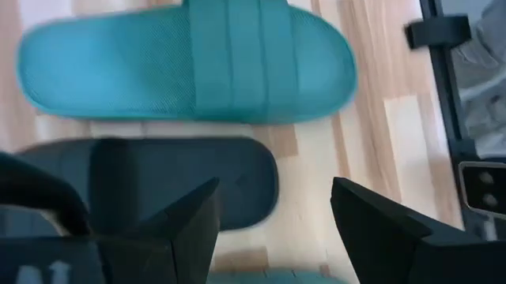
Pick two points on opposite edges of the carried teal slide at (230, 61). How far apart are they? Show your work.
Actual span ≈ 25.0 cm
Edges: (18, 61), (353, 61)
Apparent span = 353 - 18 = 335 px
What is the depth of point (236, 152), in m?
0.206
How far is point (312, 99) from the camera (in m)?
0.195
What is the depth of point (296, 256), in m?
0.227
